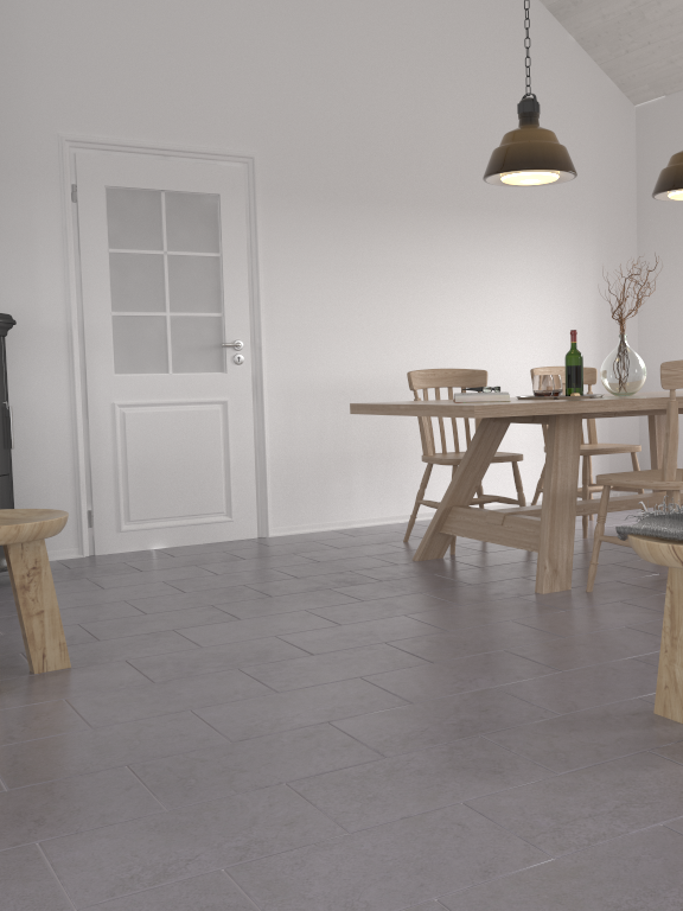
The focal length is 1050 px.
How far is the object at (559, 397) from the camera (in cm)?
468.9
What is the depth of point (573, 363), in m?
4.666
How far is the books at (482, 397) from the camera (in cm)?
448.6
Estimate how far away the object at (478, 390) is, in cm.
448.4
